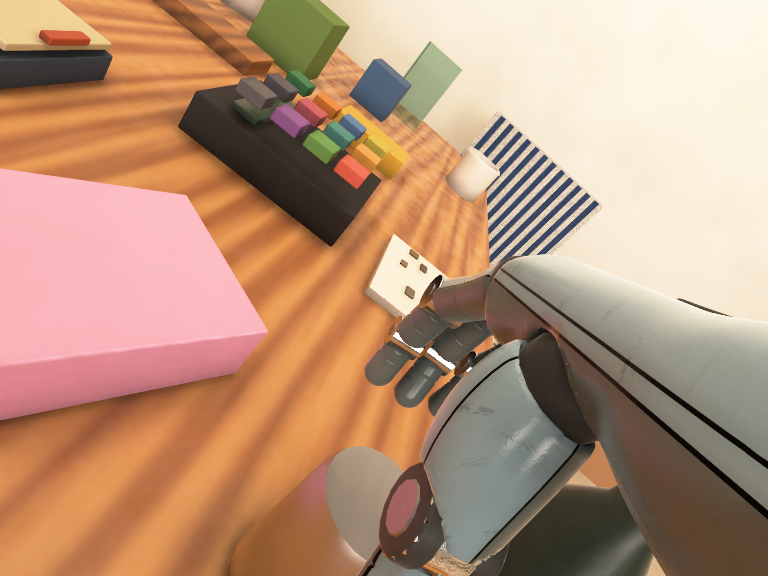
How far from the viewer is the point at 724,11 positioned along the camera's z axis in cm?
153.5

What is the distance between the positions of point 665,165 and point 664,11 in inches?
19.26

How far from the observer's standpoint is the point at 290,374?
40.2cm

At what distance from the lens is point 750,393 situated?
6.0 centimetres

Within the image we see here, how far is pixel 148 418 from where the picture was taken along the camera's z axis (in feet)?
0.980

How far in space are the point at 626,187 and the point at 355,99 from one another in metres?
1.135

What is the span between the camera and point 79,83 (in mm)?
500

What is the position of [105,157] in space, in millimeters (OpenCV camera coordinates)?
(-249, -117, 445)

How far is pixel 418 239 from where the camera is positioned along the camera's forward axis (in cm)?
80.6

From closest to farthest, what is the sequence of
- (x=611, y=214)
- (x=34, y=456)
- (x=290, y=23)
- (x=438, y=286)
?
(x=438, y=286) < (x=34, y=456) < (x=290, y=23) < (x=611, y=214)

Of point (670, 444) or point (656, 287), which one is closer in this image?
point (670, 444)

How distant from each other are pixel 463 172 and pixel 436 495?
44.25 inches

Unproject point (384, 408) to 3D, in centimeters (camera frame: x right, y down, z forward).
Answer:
(0.0, 10.9, 44.8)

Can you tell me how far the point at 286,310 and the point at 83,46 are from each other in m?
0.320

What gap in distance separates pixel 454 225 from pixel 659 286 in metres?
1.342

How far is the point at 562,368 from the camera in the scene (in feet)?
0.327

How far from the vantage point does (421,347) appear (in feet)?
0.754

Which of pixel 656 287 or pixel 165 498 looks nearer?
pixel 165 498

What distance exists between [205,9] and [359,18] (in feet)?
3.316

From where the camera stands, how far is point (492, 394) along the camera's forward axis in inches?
4.12

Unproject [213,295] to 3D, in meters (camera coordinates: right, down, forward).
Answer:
(-0.114, 0.005, 0.333)

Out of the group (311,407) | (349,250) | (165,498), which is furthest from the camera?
(349,250)

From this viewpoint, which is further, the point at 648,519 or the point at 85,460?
the point at 85,460
